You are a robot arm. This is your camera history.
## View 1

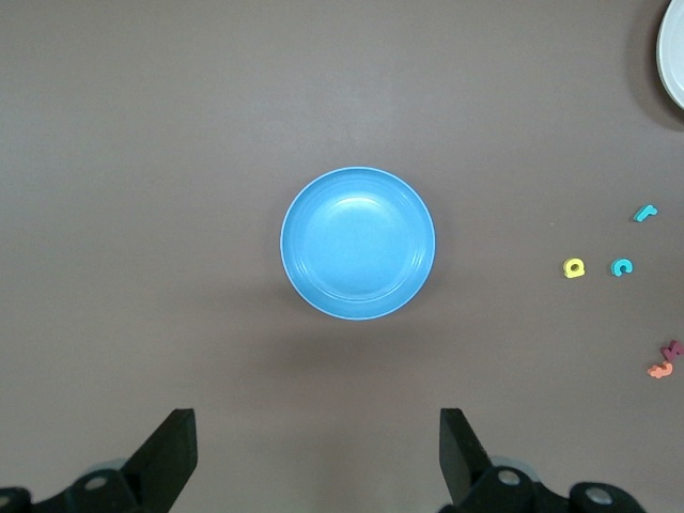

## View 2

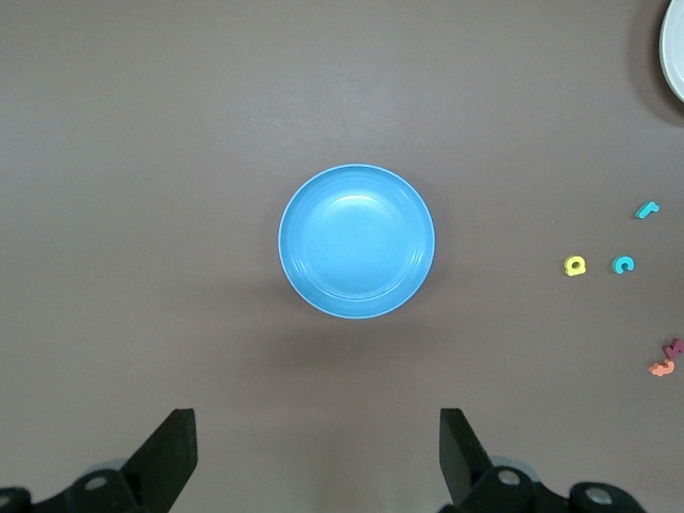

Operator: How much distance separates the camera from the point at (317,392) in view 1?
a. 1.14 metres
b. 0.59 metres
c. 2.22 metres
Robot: b. 0.59 metres
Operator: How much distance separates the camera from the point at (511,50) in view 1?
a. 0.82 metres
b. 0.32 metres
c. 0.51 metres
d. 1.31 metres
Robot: c. 0.51 metres
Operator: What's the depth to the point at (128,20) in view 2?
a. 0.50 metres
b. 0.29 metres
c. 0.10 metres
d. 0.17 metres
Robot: a. 0.50 metres
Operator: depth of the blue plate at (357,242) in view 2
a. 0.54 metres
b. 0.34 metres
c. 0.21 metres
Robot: a. 0.54 metres
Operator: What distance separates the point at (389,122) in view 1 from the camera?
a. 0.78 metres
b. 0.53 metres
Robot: b. 0.53 metres
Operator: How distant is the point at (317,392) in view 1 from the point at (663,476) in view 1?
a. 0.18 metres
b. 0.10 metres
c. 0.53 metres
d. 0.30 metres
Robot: c. 0.53 metres
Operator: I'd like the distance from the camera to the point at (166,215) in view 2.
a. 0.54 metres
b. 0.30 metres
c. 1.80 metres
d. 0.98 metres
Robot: a. 0.54 metres
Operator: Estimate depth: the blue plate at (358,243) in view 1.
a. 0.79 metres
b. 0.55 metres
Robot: b. 0.55 metres
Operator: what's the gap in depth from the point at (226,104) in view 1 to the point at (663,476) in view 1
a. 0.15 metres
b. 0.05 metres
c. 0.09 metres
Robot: c. 0.09 metres
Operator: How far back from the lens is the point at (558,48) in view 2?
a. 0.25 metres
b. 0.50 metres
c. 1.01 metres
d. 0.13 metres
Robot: b. 0.50 metres
